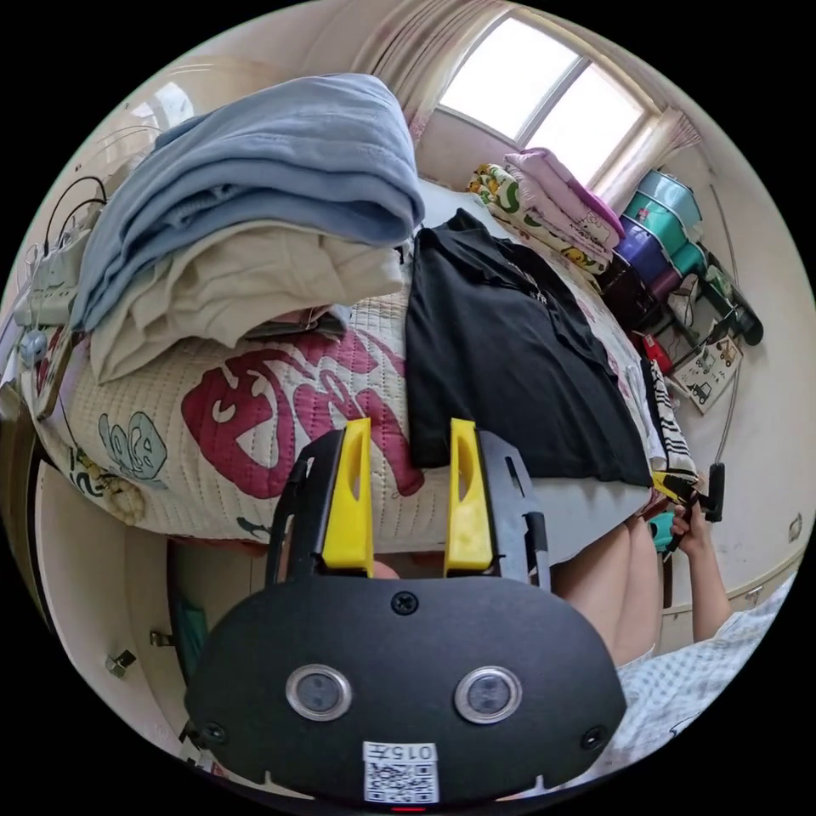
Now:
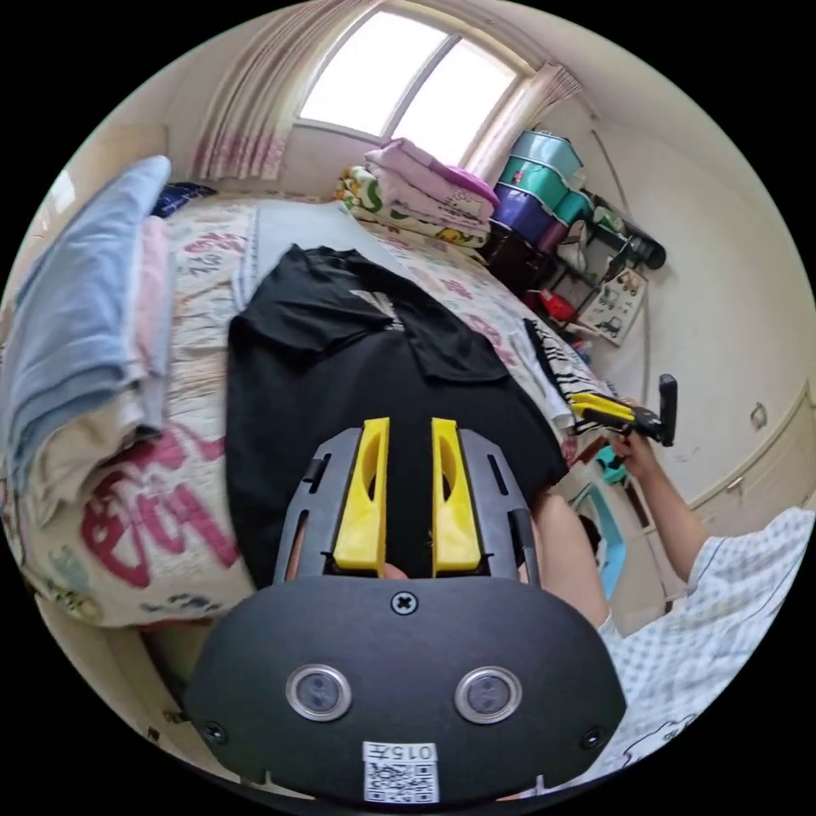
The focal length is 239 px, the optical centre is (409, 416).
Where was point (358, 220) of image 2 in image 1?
[493, 216]
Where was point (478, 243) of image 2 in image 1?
[598, 270]
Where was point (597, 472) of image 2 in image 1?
[646, 534]
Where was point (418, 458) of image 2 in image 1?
[581, 444]
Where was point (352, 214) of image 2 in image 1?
[488, 209]
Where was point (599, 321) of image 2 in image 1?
[692, 383]
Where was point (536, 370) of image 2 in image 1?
[644, 408]
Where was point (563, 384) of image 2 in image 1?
[665, 429]
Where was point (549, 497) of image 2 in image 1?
[639, 525]
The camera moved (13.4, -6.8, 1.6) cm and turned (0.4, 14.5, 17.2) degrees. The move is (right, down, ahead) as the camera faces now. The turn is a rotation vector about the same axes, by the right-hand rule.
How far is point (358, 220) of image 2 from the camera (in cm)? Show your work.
Match in image 1: (493, 216)
Lens distortion: too large to triangulate
Depth by eye ~ 97.5 cm
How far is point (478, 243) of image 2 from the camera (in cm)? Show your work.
Match in image 1: (598, 270)
Lens distortion: too large to triangulate
Depth by eye ~ 134.7 cm
